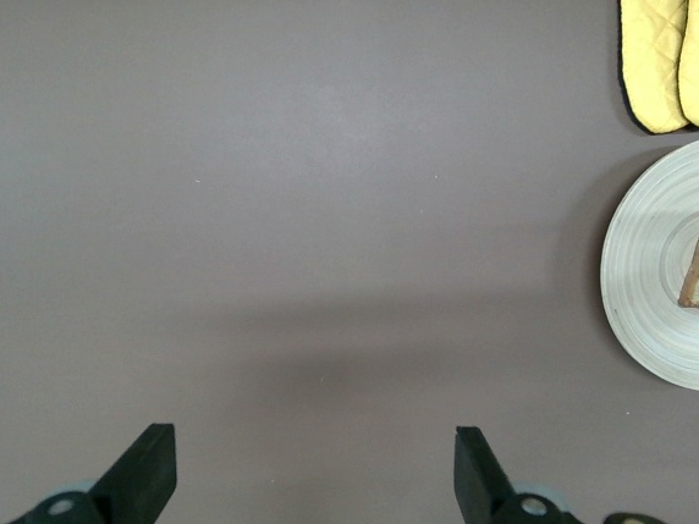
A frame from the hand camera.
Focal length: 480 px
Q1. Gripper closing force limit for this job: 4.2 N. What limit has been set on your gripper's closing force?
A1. The closing force is limited to 4.2 N.

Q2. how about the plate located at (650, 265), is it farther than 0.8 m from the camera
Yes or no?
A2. no

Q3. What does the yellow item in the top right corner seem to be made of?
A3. It seems to be made of quilted fabric.

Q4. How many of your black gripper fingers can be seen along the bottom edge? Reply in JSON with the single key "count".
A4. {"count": 2}

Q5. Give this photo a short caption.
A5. Gripper above a mostly bare grey surface

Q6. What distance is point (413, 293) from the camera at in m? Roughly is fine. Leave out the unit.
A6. 0.57

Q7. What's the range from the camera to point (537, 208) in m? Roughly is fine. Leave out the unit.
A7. 0.56

